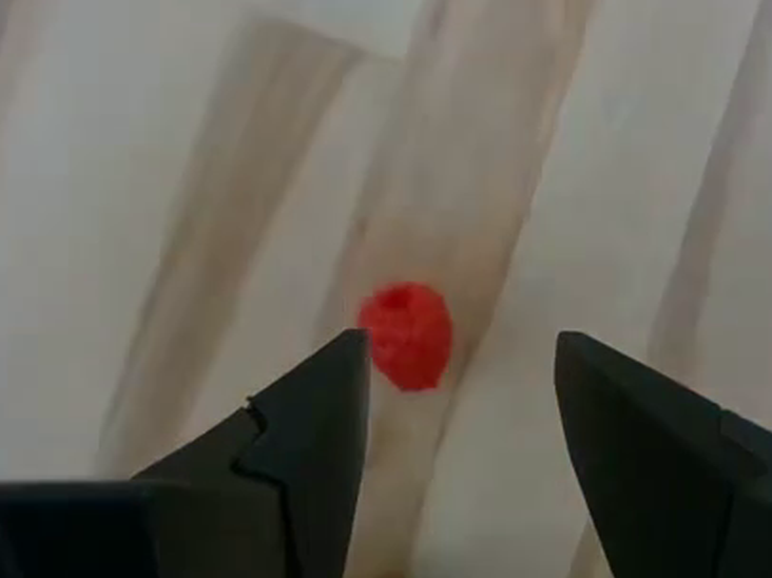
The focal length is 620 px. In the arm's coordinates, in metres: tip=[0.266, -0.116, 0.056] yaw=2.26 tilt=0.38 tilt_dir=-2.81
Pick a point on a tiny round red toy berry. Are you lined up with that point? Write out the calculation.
Tiny round red toy berry: at (407, 335)
Where the gripper would land: (421, 324)
Gap right in the image: about -0.004 m
Gap up in the image: about -0.003 m
Image right, in the arm's axes = (cos(yaw), sin(yaw)) = (cos(2.26), sin(2.26)) = (-0.636, 0.772)
Image up, in the arm's axes = (-sin(yaw), cos(yaw)) = (-0.772, -0.636)
Move = gap right * image right + gap up * image up = -0.004 * (-0.636, 0.772) + (-0.003) * (-0.772, -0.636) = (0.005, -0.001) m
Target = tip + move = (0.266, -0.116) + (0.005, -0.001) = (0.271, -0.117) m
Distance to move = sqrt(0.005^2 + (-0.001)^2) = 0.005 m
Lined up (within 0.02 m)? 0.005 < 0.02, so yes
